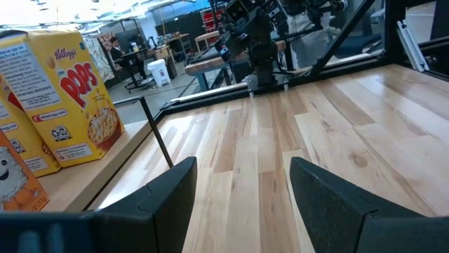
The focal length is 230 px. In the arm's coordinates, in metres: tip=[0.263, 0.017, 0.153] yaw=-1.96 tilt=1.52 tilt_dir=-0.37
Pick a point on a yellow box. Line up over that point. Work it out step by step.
Yellow box: pixel (17, 128)
Where the gripper would land: below the picture
Gap right in the picture ≈ -0.195 m
Gap up in the picture ≈ 0.092 m
Picture right, in the arm's axes = (cos(yaw), sin(yaw)) = (cos(-1.96), sin(-1.96)) = (-0.379, -0.925)
Picture up, in the arm's axes = (-sin(yaw), cos(yaw)) = (0.925, -0.379)
Move = gap right × picture right + gap up × picture up = -0.195 × (-0.379, -0.925) + 0.092 × (0.925, -0.379) = (0.159, 0.146) m
Goal = tip + move = (0.263, 0.017) + (0.159, 0.146) = (0.422, 0.163) m
Length of the move = √(0.159² + 0.146²) = 0.216 m
Lined up before moving (within 0.02 m)? 0.216 ≥ 0.02, so no
